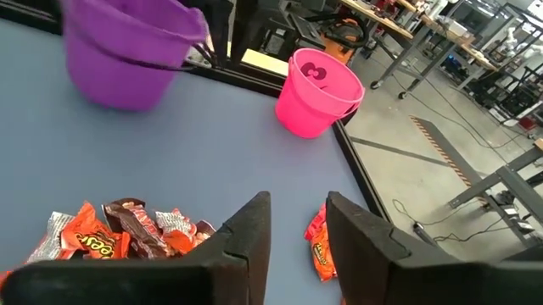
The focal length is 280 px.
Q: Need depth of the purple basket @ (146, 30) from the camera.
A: 0.274 m
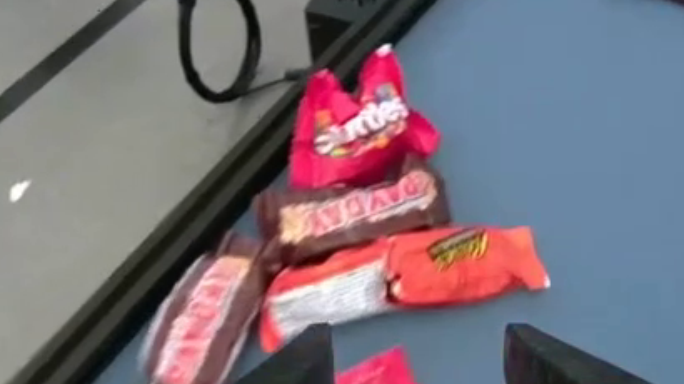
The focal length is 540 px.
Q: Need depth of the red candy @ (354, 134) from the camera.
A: 0.262 m
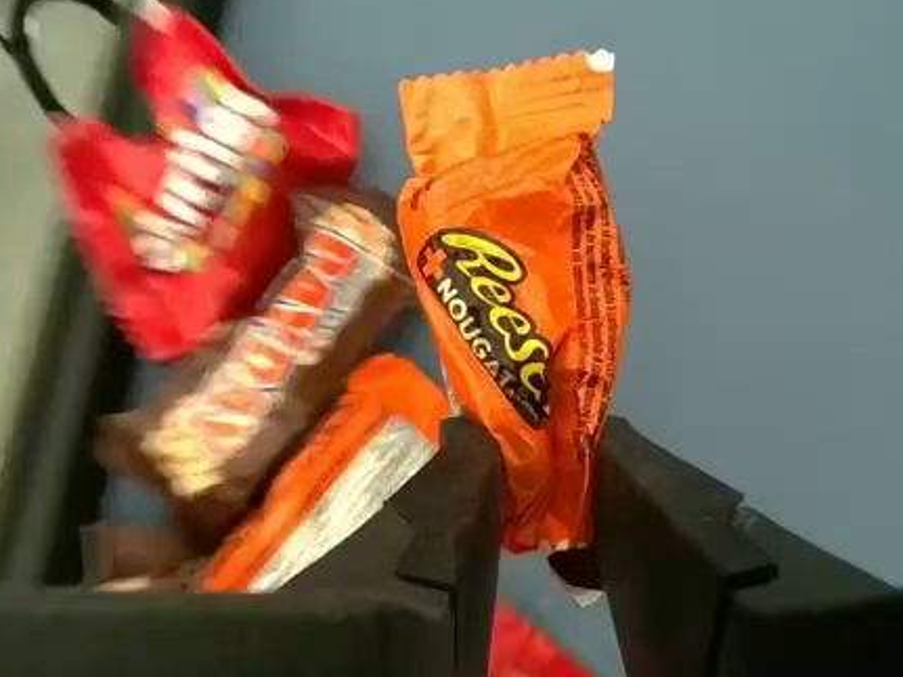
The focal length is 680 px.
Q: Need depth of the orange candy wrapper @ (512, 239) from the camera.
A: 0.098 m
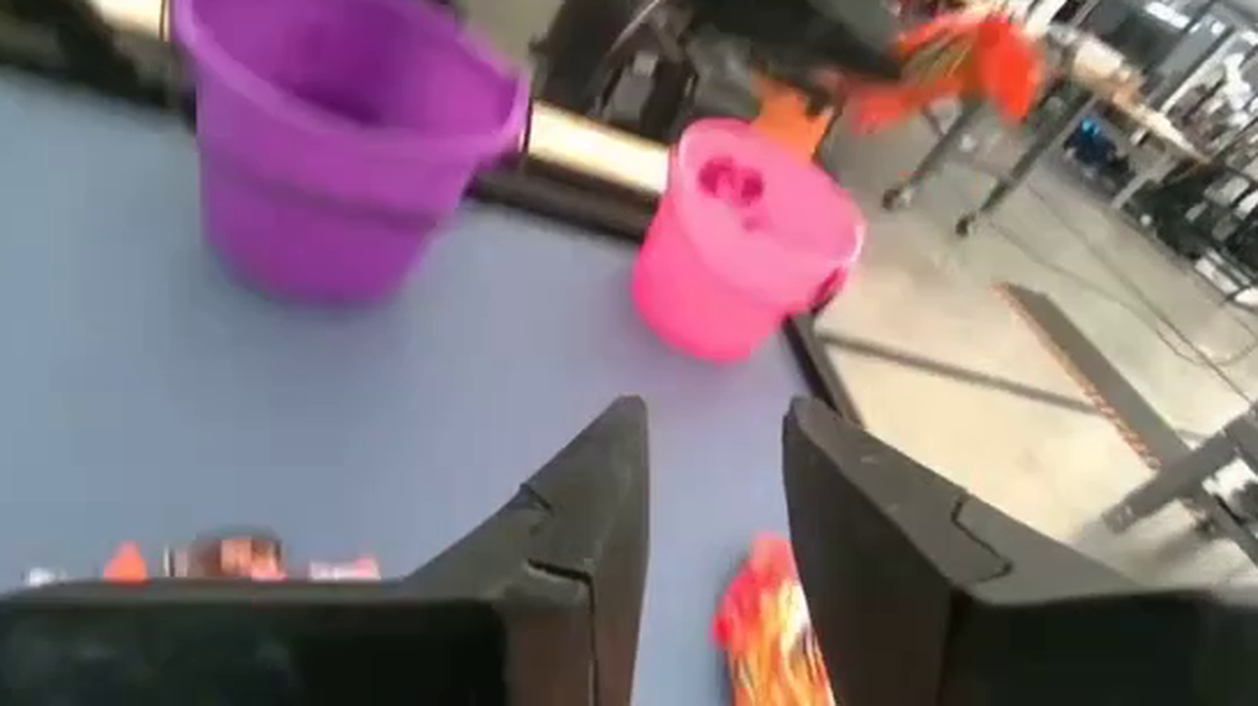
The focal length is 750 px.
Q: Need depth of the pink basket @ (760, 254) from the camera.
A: 0.475 m
